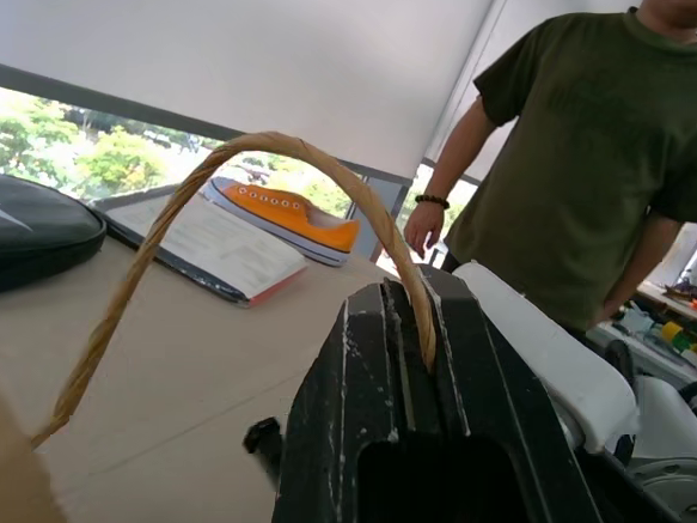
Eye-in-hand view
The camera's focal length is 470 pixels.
60 cm: is the spot at pixel (x=481, y=110) farther than that from the camera? Write 1 for yes and 0 for no. 1
Find the depth of the spot at pixel (x=311, y=244). I need it in cm. Use a full sentence. In this image, the depth of the spot at pixel (x=311, y=244) is roughly 72.9 cm.
What's the z-distance of the spot at pixel (x=249, y=328) from the camera, in cm? Use a full sentence. The spot at pixel (x=249, y=328) is at a depth of 46.4 cm.
Depth to the spot at pixel (x=24, y=187), please. I need it in cm. Use a full sentence. The camera is separated from the spot at pixel (x=24, y=187) by 50.1 cm.
I'd like to know which is nearer the camera: the spot at pixel (x=236, y=145) or the spot at pixel (x=493, y=80). Use a full sentence. Of the spot at pixel (x=236, y=145) and the spot at pixel (x=493, y=80), the shallower in depth is the spot at pixel (x=236, y=145).
